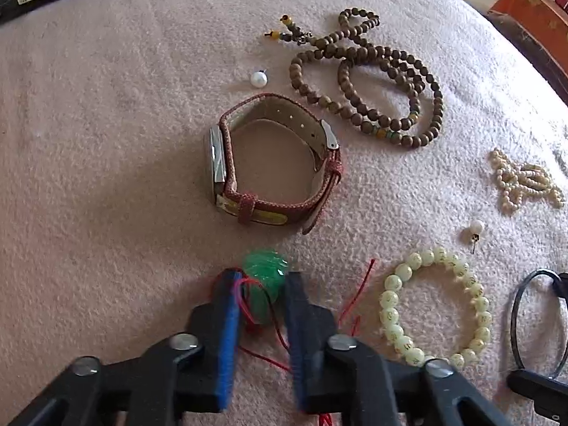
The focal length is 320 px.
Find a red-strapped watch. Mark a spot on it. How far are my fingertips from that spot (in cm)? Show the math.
Where the fingertips would meet: pixel (258, 282), depth ≈ 13.1 cm
Red-strapped watch: pixel (265, 106), depth ≈ 14.4 cm
Forward = object depth − fingertip depth = 14.4 − 13.1 = 1.3 cm
Right of the fingertips ≈ 0.3 cm
Down from the fingertips ≈ -7.7 cm
Distance = √(forward² + right² + down²) = √(1.3² + 0.3² + (-7.7)²) = 7.8 cm
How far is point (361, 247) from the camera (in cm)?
13.2
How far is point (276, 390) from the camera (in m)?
0.10
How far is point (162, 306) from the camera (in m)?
0.11
